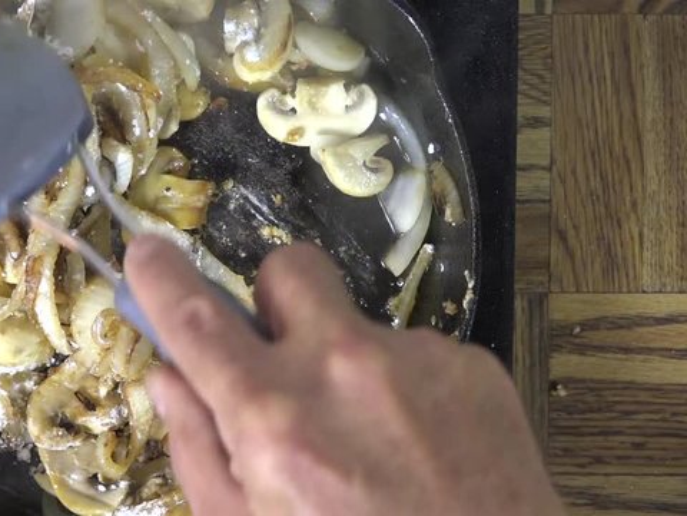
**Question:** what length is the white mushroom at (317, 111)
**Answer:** I'd put the white mushroom at (317, 111) at 0.046 m.

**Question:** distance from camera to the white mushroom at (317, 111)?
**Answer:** I'd say 0.604 m.

